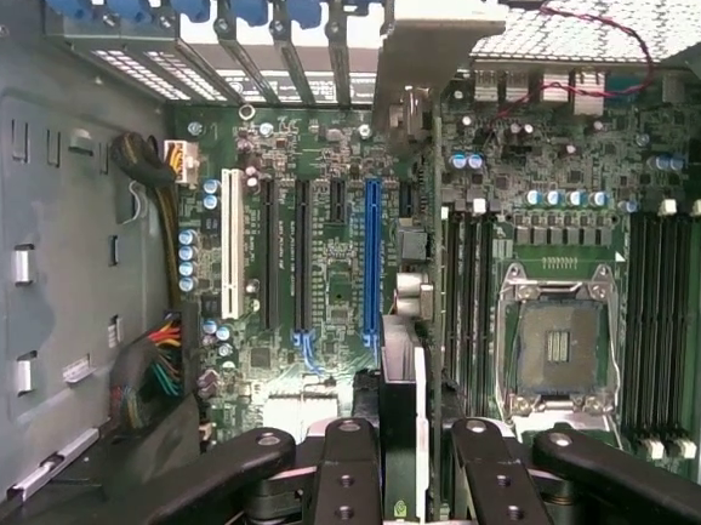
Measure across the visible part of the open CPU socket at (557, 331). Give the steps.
Actual span: about 8.0 cm
Edge pixels: (557, 280), (557, 410)
Span in the image = 410 - 280 = 130 px
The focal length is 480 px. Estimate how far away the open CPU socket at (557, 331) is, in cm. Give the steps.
Distance from the camera = focal length * actual span / span in the image = 480 * 8.0 / 130 = 29.5 cm
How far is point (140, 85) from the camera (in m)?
0.23
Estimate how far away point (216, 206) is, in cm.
28.1
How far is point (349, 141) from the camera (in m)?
0.28
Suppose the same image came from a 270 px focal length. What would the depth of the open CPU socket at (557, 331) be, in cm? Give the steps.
Distance from the camera = focal length * actual span / span in the image = 270 * 8.0 / 130 = 16.6 cm
